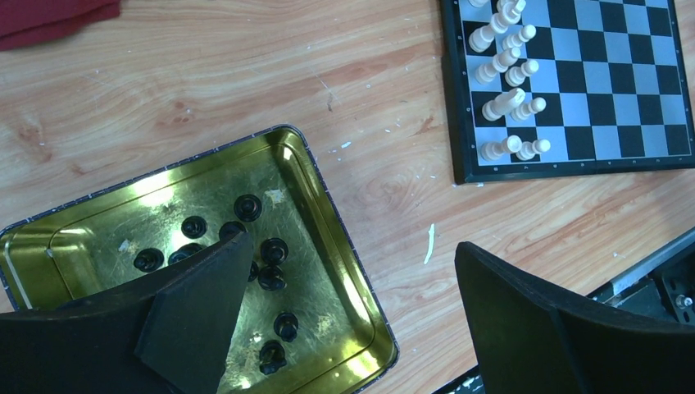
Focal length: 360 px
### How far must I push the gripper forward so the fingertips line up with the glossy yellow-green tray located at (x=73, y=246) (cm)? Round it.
Along the gripper's pointing direction, the glossy yellow-green tray located at (x=73, y=246) lies ahead of the fingertips by 4 cm.

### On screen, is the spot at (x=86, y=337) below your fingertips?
Yes.

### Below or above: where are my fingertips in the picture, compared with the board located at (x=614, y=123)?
In the picture, the fingertips are below the board located at (x=614, y=123).

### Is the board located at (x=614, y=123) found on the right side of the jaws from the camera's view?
yes

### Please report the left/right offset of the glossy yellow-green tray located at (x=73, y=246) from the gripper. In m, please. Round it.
The side offset from the fingertips to the glossy yellow-green tray located at (x=73, y=246) works out to 0.18 m to the left.

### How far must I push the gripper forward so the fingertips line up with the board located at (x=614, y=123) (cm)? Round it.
The remaining forward travel before the fingers are even with the board located at (x=614, y=123) is 20 cm.

